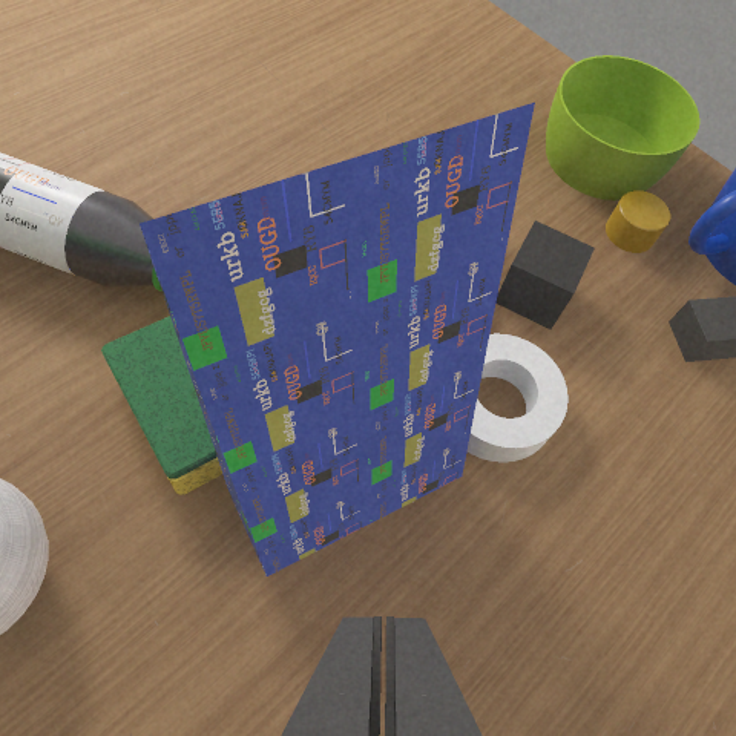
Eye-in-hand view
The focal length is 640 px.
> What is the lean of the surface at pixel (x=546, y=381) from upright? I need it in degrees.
90
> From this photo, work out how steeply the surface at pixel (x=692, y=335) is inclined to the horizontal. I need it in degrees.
90
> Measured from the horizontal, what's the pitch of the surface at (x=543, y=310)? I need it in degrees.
90
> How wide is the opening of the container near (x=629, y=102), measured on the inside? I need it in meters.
0.084
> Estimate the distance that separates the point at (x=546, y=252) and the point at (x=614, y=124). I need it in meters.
0.161
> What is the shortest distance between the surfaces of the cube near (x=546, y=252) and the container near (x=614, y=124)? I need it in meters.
0.067
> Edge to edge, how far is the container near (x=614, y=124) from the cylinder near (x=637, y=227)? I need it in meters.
0.006
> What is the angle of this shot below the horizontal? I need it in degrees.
61
